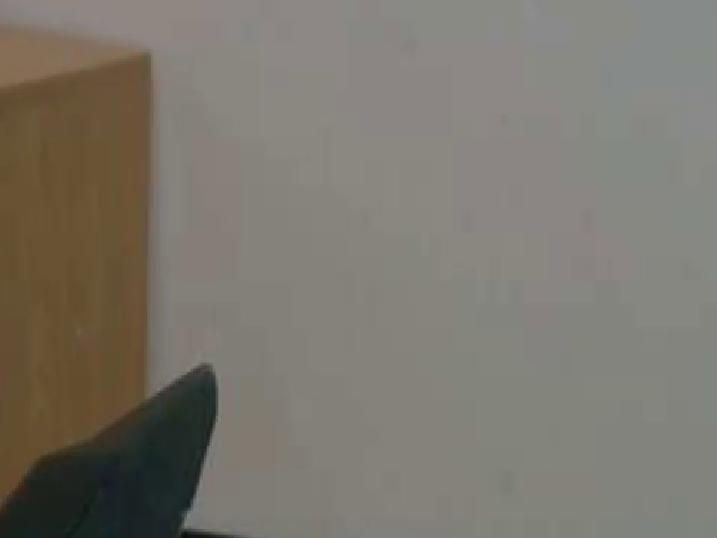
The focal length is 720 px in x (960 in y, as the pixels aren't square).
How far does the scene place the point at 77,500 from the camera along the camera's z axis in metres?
0.088

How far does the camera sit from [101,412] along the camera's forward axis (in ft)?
2.066

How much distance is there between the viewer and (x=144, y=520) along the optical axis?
98mm

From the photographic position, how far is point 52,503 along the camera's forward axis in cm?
8.9

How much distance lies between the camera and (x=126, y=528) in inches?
3.70

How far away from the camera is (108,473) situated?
0.302 ft
